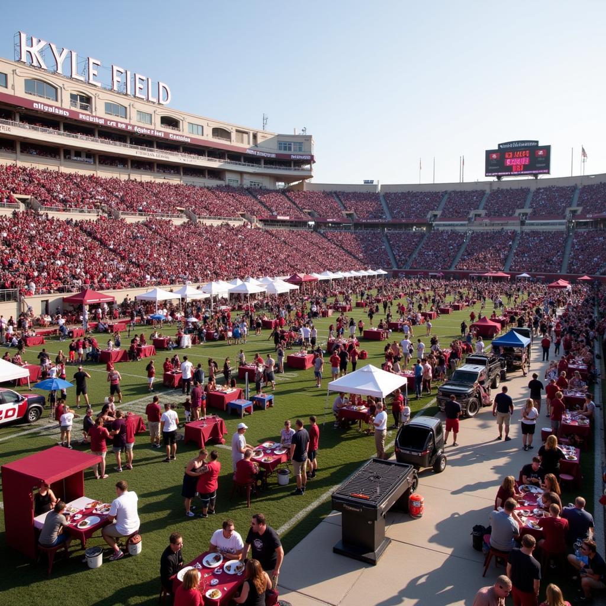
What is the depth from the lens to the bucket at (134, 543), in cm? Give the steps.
Opposite edges: (135, 534), (135, 555)
Physical size across the view ≈ 35.8 cm
Size in the image = 555 − 534 = 21 px
Focal length ≈ 490 px
Distance from the camera = focal length × physical size / size in the image = 490 × 35.8 / 21 = 835.3 cm
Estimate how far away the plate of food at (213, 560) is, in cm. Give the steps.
Opposite edges: (202, 560), (222, 560)
Physical size across the view ≈ 29.3 cm
Size in the image = 222 − 202 = 20 px
Distance from the camera = focal length × physical size / size in the image = 490 × 29.3 / 20 = 717.9 cm
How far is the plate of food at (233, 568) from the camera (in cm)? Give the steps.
Opposite edges: (223, 567), (244, 567)
Physical size across the view ≈ 29.8 cm
Size in the image = 244 − 223 = 21 px
Distance from the camera = focal length × physical size / size in the image = 490 × 29.8 / 21 = 695.3 cm
